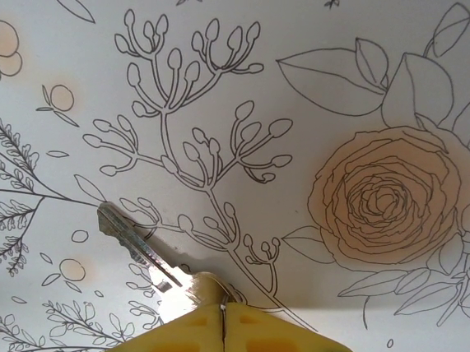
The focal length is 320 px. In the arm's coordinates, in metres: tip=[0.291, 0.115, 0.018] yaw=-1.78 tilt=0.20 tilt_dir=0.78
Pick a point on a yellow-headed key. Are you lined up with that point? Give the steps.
Yellow-headed key: pixel (132, 241)
Spot straight below the gripper: (226, 301)
Error right in the picture ~ -0.029 m
Error up in the picture ~ 0.019 m
Picture right, in the arm's axes = (cos(yaw), sin(yaw)) = (cos(-1.78), sin(-1.78)) = (-0.208, -0.978)
Picture up, in the arm's axes = (-sin(yaw), cos(yaw)) = (0.978, -0.208)
Move = error right * picture right + error up * picture up = -0.029 * (-0.208, -0.978) + 0.019 * (0.978, -0.208) = (0.025, 0.024) m
Goal = tip + move = (0.291, 0.115) + (0.025, 0.024) = (0.316, 0.139) m
Length of the move = sqrt(0.025**2 + 0.024**2) = 0.035 m
Lined up (within 0.02 m)? 0.035 >= 0.02, so no
